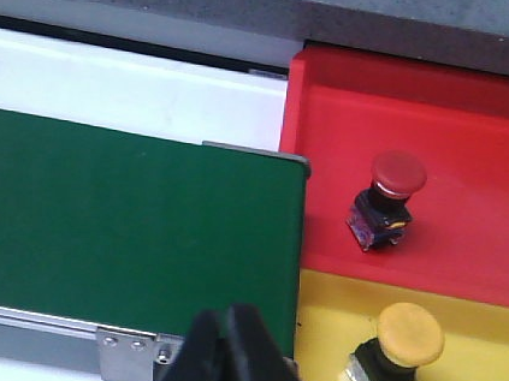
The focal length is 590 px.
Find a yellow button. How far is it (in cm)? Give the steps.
Position in the image: (410, 335)
Endpoints: (378, 335), (443, 335)
Size in pixels = 443 − 378 = 65 px
True size ≈ 3.7 cm
Distance = focal length × true size ÷ size in pixels = 590 × 3.7 ÷ 65 = 33.6 cm
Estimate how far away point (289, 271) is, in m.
0.364
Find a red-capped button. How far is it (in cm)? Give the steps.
Position in the image: (400, 177)
Endpoints: (379, 154), (416, 191)
Size in pixels = √((416 − 379)² + (191 − 154)²) = 52 px
True size ≈ 3.6 cm
Distance = focal length × true size ÷ size in pixels = 590 × 3.6 ÷ 52 = 40.8 cm
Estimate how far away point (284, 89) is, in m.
0.574
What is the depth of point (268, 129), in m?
0.537
